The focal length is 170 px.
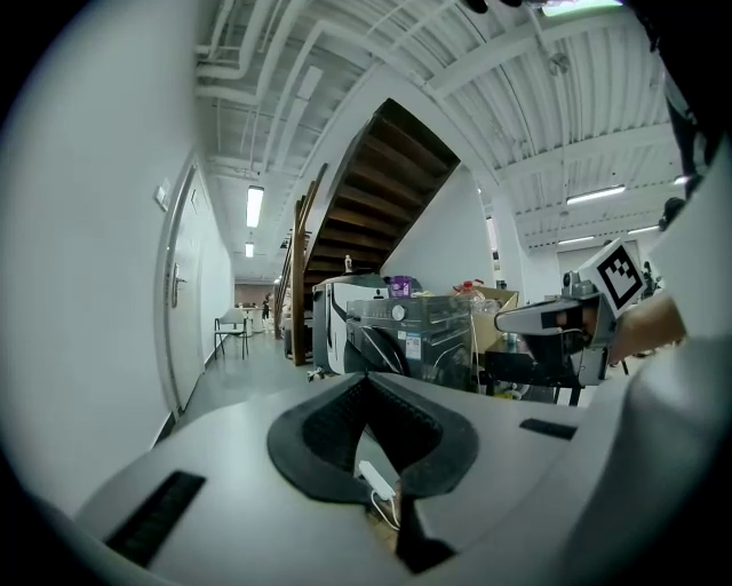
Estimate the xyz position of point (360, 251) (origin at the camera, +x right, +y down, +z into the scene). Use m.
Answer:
(-0.071, -0.588, 2.556)

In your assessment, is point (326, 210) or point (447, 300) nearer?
point (447, 300)

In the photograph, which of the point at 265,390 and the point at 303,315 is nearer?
the point at 265,390

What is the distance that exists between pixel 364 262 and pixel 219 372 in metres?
2.59

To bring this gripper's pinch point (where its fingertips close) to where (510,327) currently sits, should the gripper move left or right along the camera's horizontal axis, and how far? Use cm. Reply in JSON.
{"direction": "right", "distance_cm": 17.0}

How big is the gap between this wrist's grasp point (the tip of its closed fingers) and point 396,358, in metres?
0.64

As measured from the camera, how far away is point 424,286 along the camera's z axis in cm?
221.0

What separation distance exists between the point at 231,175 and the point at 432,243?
2.63 metres

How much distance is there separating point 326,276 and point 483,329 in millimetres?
2242

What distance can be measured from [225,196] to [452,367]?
3541mm

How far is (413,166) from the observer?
166.4 cm

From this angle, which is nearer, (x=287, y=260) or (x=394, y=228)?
(x=394, y=228)

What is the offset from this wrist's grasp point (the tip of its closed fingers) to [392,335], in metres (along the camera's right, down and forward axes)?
(0.112, 0.147, 0.631)

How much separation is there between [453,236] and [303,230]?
1.98 meters

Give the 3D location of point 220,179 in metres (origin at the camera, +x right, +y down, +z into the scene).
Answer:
(-2.024, -1.552, 1.738)

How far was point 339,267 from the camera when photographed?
2.57 metres

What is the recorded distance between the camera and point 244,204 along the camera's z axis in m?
2.45

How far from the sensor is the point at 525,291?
1.90 m

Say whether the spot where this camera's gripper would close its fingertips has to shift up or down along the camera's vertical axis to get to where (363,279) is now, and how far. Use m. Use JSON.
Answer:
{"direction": "up", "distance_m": 0.141}

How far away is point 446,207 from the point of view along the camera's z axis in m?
1.96

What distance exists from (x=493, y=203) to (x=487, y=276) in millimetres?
1357

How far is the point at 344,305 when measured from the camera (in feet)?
4.58

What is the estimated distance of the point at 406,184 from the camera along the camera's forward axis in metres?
1.92

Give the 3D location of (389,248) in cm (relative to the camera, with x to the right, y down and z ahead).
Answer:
(36.7, -63.8, 260.5)

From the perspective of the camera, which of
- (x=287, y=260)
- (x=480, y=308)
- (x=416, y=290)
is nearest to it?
(x=480, y=308)

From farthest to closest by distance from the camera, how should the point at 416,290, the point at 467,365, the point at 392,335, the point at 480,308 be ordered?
the point at 416,290, the point at 480,308, the point at 467,365, the point at 392,335

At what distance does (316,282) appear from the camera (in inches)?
100.80
